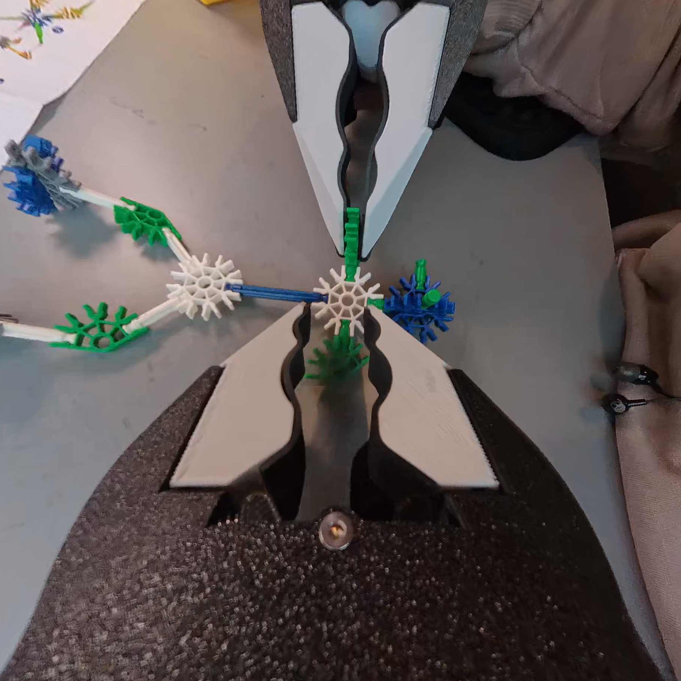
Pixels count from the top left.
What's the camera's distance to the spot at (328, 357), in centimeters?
Approximately 15.8 centimeters.
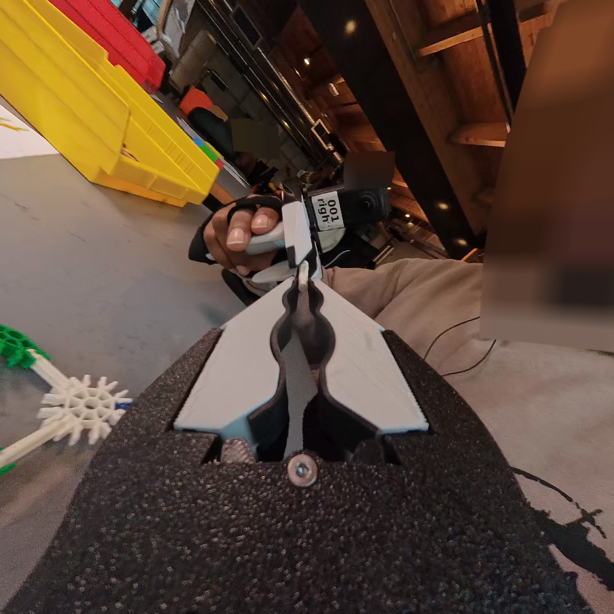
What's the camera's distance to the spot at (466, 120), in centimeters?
Approximately 380.2 centimeters.
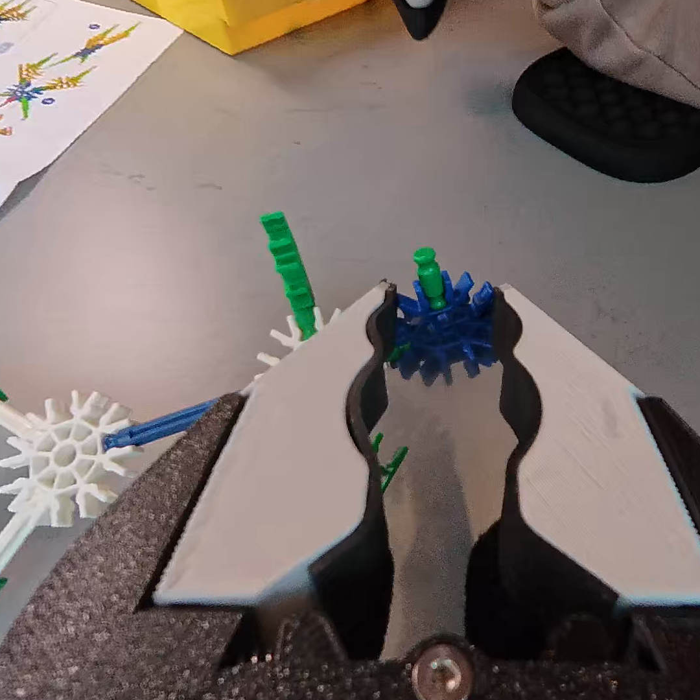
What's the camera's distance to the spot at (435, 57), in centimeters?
Approximately 35.9 centimeters.
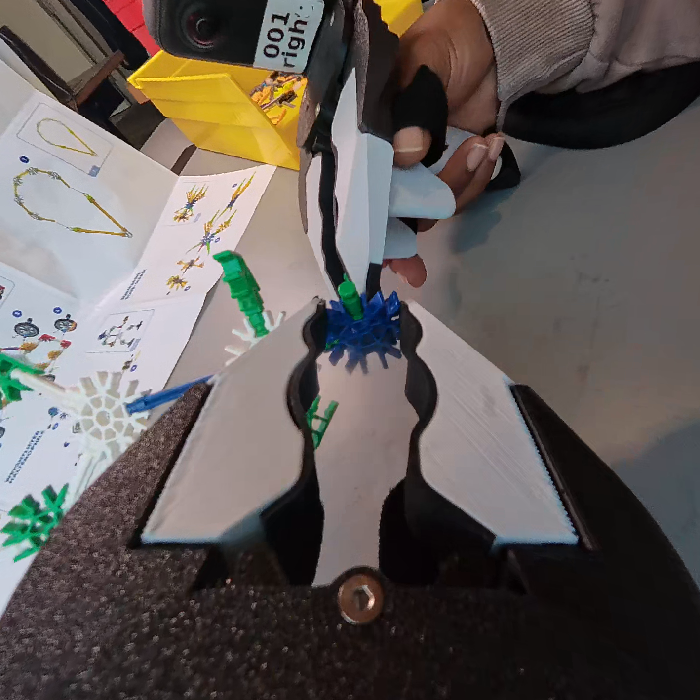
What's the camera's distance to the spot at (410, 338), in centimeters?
Approximately 12.5 centimeters.
